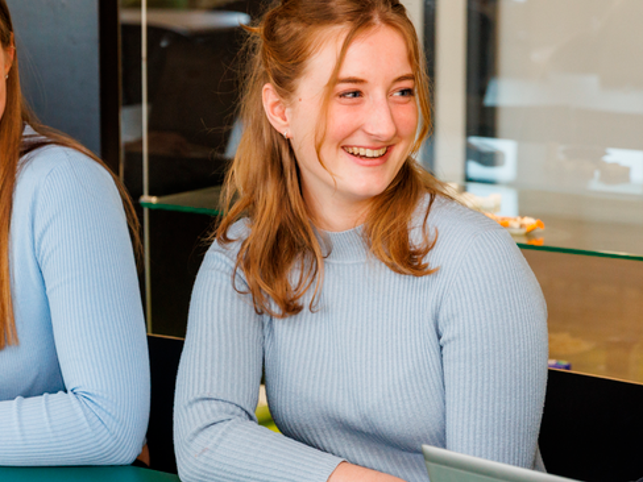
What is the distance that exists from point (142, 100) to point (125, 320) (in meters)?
1.26

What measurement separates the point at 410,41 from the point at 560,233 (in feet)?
3.39

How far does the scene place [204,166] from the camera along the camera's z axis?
136 inches

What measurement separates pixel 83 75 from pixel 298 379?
4.61 ft

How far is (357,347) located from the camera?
2059mm

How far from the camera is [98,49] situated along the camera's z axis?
10.8ft

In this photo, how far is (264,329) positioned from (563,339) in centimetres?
162

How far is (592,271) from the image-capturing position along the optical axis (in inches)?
129

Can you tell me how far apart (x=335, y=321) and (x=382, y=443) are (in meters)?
0.17

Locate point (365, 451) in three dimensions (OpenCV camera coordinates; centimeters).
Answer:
(6, 27, 207)

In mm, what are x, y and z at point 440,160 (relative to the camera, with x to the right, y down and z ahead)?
(285, -193, 3815)

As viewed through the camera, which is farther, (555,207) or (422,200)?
(555,207)

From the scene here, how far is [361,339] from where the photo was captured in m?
2.06

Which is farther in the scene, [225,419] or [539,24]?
[539,24]

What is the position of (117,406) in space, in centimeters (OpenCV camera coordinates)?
(-26, 21, 204)

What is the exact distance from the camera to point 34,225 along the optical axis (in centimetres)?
223

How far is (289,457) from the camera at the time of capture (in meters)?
1.88

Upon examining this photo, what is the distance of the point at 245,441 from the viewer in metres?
1.94

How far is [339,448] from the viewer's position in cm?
208

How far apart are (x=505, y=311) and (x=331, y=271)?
0.80 ft
